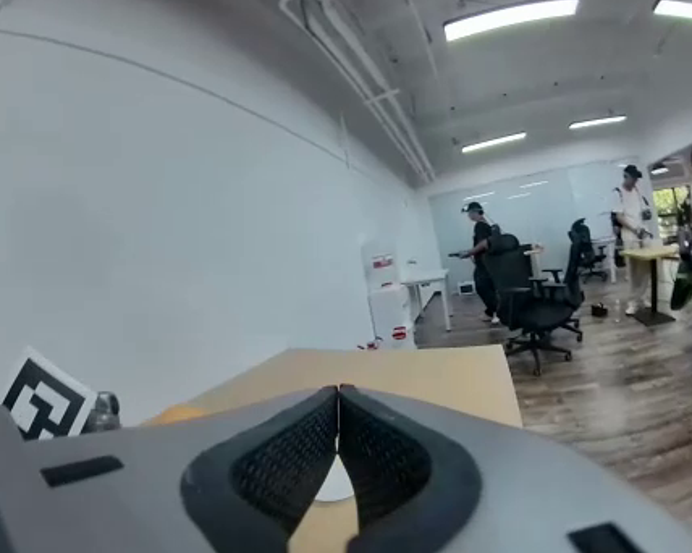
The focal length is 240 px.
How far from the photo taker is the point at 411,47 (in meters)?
2.179

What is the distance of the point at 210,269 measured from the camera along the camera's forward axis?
90.0 centimetres

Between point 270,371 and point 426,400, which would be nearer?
point 426,400

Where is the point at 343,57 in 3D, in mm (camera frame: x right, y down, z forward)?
(-12, -1618, 1431)

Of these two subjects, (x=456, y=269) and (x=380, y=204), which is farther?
(x=456, y=269)

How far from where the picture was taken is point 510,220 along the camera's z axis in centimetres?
414.8

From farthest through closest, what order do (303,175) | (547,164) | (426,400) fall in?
1. (547,164)
2. (303,175)
3. (426,400)

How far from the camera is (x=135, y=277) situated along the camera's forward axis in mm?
639

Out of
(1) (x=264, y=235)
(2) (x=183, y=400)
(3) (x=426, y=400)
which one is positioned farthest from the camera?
(1) (x=264, y=235)

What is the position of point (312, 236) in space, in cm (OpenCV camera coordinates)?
(-21.5, -25.6, 155.7)

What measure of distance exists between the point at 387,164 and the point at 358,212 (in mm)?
1777

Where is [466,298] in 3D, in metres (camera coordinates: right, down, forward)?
(2.269, 0.424, 4.355)

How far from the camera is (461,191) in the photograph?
4.534 m

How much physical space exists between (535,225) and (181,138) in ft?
17.333

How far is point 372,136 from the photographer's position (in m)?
3.128

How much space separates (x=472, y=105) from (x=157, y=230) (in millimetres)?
4999

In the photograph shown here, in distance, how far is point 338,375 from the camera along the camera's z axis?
826 millimetres

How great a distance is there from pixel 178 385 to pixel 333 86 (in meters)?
2.919

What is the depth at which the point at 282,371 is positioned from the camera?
0.939 m

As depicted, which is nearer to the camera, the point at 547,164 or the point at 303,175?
the point at 303,175

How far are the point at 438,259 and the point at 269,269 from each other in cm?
443.7

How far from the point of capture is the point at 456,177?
14.909 ft

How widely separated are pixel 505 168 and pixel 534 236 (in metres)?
1.426
